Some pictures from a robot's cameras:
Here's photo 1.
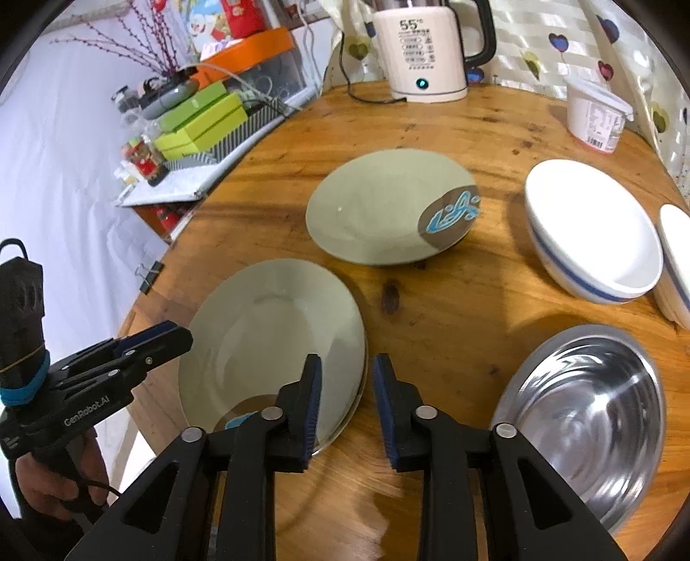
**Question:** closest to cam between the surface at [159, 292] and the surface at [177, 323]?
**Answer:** surface at [177, 323]

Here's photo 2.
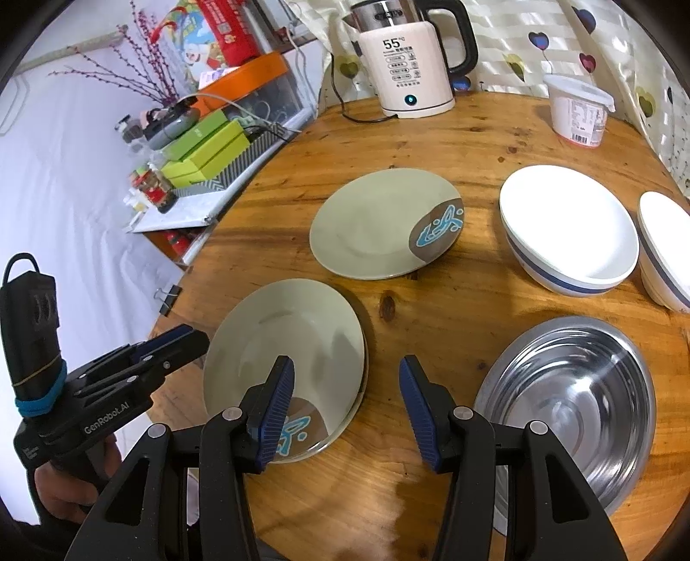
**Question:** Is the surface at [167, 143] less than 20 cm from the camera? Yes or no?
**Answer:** no

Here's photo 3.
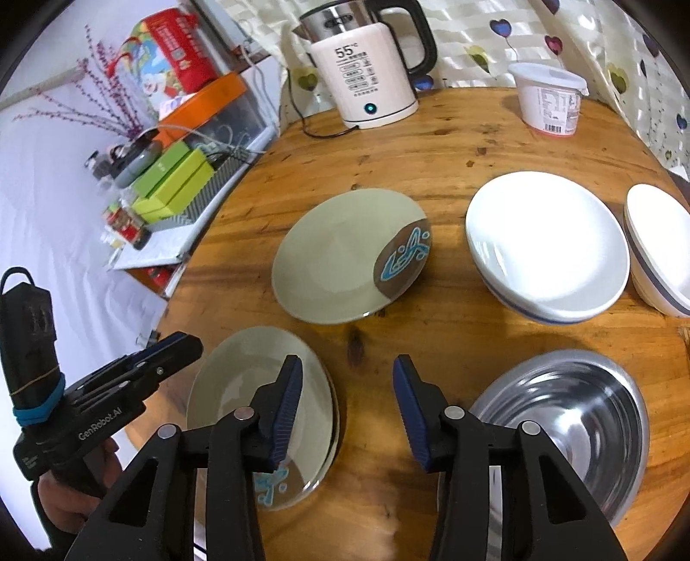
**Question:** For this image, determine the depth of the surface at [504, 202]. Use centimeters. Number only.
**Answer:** 14.5

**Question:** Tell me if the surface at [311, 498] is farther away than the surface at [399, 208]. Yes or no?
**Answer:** no

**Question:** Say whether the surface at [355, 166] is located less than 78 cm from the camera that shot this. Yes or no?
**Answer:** yes

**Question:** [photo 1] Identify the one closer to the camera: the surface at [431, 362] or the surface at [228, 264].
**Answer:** surface at [431, 362]

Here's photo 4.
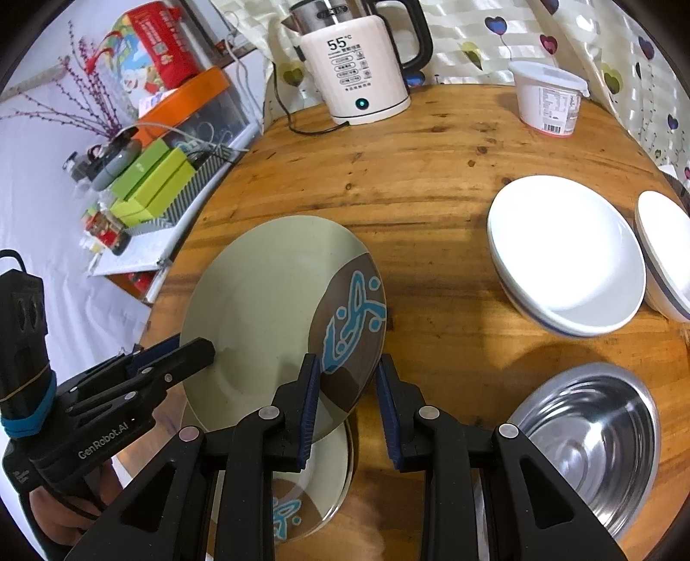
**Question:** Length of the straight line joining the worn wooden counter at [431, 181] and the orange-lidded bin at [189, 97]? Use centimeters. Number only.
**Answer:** 56.2

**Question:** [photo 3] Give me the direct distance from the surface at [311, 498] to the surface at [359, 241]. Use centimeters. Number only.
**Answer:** 21.8

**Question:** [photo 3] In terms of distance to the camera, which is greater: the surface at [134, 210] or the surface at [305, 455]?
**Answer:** surface at [134, 210]

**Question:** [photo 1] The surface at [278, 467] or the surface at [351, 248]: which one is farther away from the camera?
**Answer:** surface at [351, 248]

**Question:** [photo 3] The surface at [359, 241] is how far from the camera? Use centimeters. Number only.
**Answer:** 24.1

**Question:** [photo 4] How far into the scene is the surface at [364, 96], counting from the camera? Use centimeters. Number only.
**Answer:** 32.1

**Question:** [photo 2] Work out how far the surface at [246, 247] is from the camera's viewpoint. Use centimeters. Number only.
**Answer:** 32.8

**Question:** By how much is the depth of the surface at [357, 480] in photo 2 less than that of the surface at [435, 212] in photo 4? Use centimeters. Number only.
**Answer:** 7.9

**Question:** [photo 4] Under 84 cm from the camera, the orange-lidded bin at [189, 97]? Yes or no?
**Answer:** yes

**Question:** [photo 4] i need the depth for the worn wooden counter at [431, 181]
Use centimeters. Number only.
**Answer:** 24.6

